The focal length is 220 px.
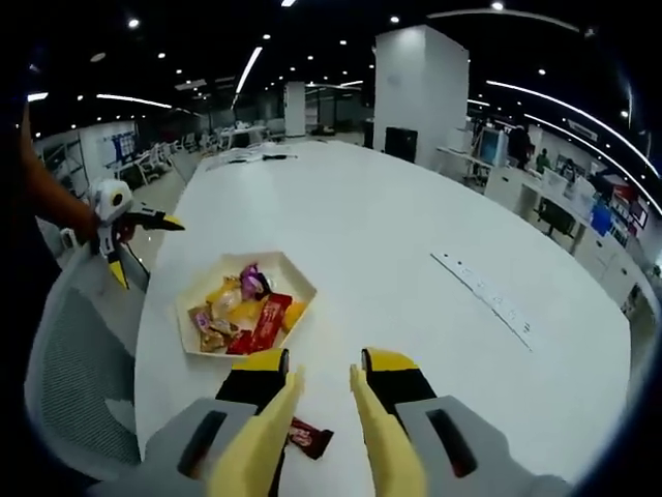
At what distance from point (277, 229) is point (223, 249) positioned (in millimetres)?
133

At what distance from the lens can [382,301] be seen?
326 millimetres

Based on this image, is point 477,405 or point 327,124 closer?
point 477,405

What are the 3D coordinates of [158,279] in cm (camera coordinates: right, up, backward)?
(-35.0, -5.2, -35.4)

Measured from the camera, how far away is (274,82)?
4.581 meters

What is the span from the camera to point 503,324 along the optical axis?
0.265 m

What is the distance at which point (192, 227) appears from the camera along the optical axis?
0.521 m

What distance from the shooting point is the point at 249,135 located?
4.558 metres

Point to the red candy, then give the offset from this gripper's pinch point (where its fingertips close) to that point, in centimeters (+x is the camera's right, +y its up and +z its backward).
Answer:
(307, 438), offset (-3.0, -12.6, -3.0)

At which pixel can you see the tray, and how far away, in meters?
(300, 282), 0.326 meters

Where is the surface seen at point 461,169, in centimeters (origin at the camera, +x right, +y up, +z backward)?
(199.1, 125.1, -261.5)

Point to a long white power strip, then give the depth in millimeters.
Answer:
[486, 297], 316 millimeters

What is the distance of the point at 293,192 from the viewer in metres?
0.696

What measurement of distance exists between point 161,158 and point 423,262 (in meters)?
6.607

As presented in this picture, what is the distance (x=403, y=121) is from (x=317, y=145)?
167.7cm

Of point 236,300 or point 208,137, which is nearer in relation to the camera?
point 236,300

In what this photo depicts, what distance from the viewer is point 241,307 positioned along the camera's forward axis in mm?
285

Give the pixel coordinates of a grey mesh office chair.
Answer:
(78, 383)

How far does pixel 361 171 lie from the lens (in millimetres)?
922

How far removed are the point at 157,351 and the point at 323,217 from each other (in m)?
0.463
